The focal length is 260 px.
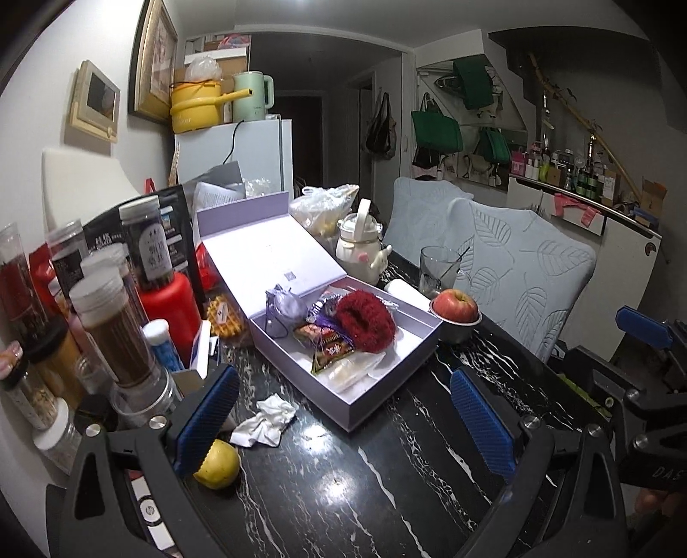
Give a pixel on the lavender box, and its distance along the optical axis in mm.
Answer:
[387, 389], 326 mm

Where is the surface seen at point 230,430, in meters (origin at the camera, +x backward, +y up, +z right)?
(-0.276, -0.176, -0.141)

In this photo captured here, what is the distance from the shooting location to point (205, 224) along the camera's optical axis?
46.6 centimetres

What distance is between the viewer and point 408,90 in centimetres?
161.3

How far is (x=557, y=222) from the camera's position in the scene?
45.75 inches

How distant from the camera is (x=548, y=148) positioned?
1289 millimetres

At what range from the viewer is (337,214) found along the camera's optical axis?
2.027ft

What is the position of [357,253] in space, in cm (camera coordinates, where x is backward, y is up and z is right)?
(-52.7, 7.4, 2.9)

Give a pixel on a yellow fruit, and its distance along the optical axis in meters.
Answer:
(217, 466), 0.199 meters

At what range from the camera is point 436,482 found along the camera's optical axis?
0.22m

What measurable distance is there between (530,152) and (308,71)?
240.7cm

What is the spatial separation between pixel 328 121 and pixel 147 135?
334.3 centimetres

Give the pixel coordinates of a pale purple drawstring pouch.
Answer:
[284, 303]

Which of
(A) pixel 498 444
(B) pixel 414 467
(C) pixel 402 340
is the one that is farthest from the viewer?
(C) pixel 402 340

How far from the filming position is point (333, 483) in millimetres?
232

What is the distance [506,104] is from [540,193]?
4.632 ft

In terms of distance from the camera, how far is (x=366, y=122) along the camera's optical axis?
2.68m

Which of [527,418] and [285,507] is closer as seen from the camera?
[527,418]

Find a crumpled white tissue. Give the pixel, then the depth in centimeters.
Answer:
(269,416), 28.6 centimeters

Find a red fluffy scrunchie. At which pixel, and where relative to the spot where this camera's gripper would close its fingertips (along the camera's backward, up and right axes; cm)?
(365, 320), offset (-25.0, -0.9, 3.4)

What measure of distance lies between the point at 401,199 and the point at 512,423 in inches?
45.10

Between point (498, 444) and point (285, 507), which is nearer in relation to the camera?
point (498, 444)
